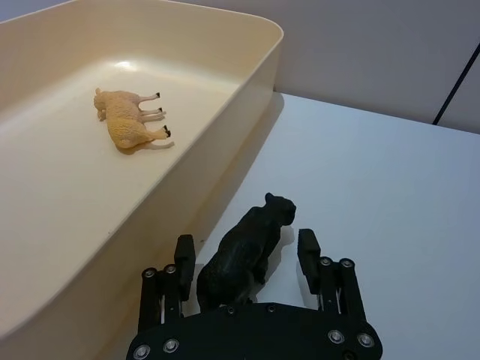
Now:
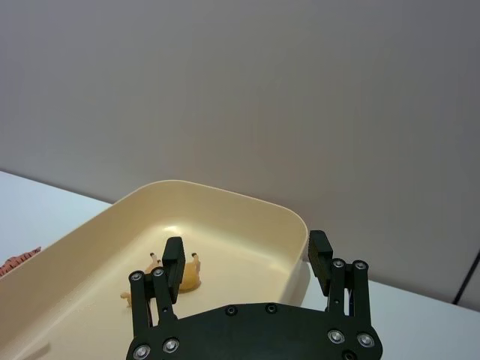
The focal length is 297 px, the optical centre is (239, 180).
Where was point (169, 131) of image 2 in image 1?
out of view
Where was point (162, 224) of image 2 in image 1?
[110, 60]
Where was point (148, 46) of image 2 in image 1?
out of view
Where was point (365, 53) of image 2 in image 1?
out of view
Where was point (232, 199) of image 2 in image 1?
[192, 14]
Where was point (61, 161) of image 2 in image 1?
out of view
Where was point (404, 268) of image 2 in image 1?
[387, 87]
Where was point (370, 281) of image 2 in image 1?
[348, 109]
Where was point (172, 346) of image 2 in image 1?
on the gripper
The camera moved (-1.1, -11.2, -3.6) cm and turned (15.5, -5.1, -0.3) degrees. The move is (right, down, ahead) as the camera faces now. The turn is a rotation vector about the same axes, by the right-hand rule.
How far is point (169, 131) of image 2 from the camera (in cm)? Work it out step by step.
In image 1: out of view, so can't triangulate
Depth by eye ≈ 38.1 cm
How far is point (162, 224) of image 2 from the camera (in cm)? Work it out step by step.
In image 1: (110, 60)
Lens distortion: small
Without the rotation = (110, 60) rotated by (-15.5, 5.1, 0.3) degrees = (148, 148)
Disparity in y = 148 - 224 = -76 px
Pixels from centre = 148 - 180 = -32 px
Depth = (focal length · move down - pixels from centre · move ahead) / disparity = (297 · (-11.2) - (-32) · (-3.6)) / (-76) = (-3326.4 - 115.2) / (-76) = -3441.6 / (-76) = 45.3 cm
